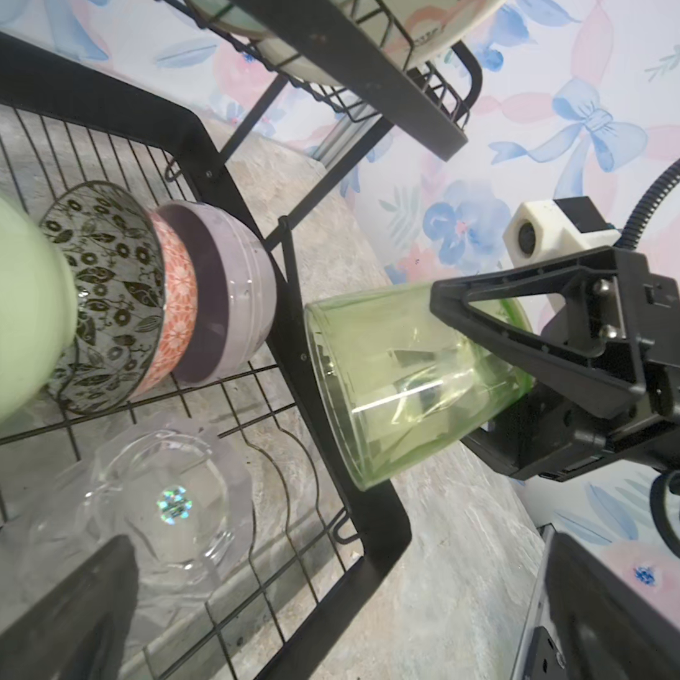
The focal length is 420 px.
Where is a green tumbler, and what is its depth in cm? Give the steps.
Position in the image: (375, 387)
Edge pixels: (368, 290), (450, 444)
Size in the image = sqrt((450 - 368)^2 + (444 - 290)^2) = 174 px
Physical size ≈ 7.0 cm
Depth = focal length * physical size / size in the image = 420 * 7.0 / 174 = 16.9 cm
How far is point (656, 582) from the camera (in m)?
0.594
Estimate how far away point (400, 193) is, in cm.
77.0
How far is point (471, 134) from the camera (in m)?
0.693
